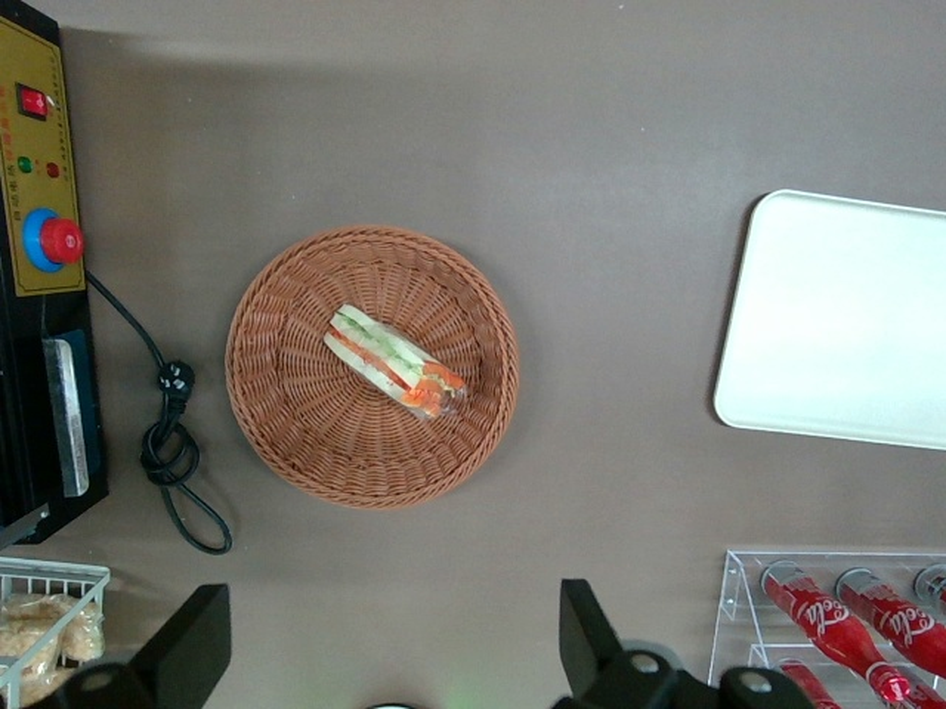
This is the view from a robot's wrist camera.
Do you know how wide the basket located at (296, 427) is? Round it. 29 cm.
Tell me how wide the sandwich located at (395, 362) is. Round it. 6 cm.
How long would the sandwich located at (395, 362) be if I held it up to a ruler? Round it. 15 cm.
